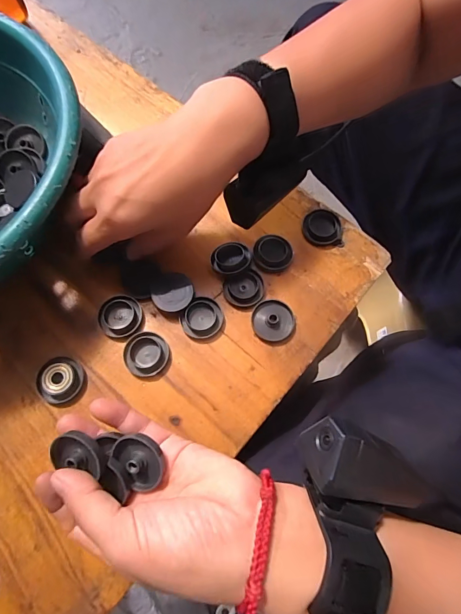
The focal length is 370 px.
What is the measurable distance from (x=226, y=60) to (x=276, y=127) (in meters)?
1.047

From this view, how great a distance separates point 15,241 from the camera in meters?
0.221

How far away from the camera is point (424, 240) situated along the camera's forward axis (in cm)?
45.6

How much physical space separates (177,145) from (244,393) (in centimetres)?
17.4

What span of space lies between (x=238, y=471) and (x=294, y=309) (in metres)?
0.137

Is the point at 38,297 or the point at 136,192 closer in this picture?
the point at 136,192

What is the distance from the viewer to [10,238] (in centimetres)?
22.0

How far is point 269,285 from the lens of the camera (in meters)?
0.302

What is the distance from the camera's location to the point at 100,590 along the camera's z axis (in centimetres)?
23.4

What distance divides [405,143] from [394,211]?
80mm

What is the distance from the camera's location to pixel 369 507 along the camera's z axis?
0.188 meters

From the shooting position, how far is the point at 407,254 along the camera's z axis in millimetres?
470

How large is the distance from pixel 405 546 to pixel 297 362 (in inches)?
4.98

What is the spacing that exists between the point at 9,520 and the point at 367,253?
0.326 m

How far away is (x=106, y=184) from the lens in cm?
23.0

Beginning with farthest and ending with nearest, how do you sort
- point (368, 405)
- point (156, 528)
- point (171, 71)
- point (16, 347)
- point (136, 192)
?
point (171, 71) → point (368, 405) → point (16, 347) → point (136, 192) → point (156, 528)

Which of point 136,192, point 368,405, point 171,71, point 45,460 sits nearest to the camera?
point 136,192

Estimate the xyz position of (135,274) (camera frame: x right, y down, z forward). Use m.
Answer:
(-0.076, -0.026, 0.296)

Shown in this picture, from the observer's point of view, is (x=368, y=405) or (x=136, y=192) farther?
(x=368, y=405)

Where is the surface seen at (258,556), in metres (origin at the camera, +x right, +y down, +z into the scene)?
(0.012, 0.111, 0.167)

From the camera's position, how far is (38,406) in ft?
0.886

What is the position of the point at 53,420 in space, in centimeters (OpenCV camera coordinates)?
(-12.6, 8.1, 26.7)

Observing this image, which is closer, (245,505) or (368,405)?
(245,505)
